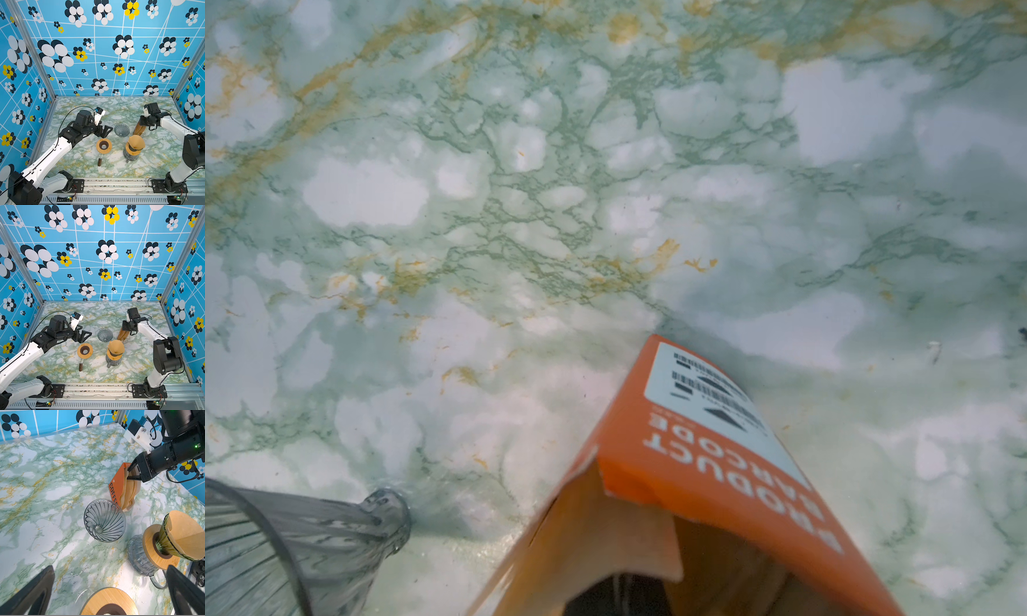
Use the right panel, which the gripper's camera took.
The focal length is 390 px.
The camera is separated from the surface at 945,357 by 15 cm.
In camera coordinates, the dripper at 220,568 has a depth of 17 cm.
The box at 718,462 sits 7 cm from the camera.
The direct distance between the dripper at 220,568 and the box at 718,462 works out to 23 cm.
The surface at 427,601 lies at a distance from the surface at 979,49 of about 34 cm.
The surface at 427,601 appears at a camera distance of 21 cm.
The camera's distance to the surface at 456,568 comes out to 20 cm.
Between the surface at 456,568 and the surface at 945,357, the distance is 24 cm.
